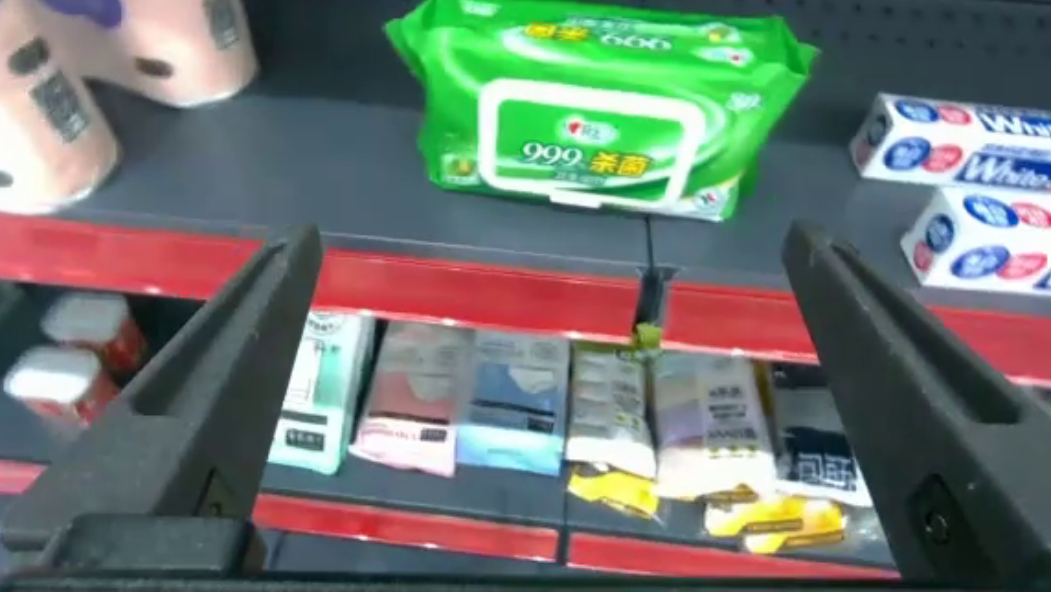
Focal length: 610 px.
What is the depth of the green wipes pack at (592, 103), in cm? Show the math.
Actual span: about 17.9 cm
Endpoints: (427, 88), (774, 121)
Span in the image = sqrt((774 - 427)^2 + (121 - 88)^2) = 349 px
Depth = focal length * actual span / span in the image = 610 * 17.9 / 349 = 31.3 cm
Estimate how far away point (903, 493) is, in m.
0.085
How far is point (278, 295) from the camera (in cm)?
10.4
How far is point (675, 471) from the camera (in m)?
0.626
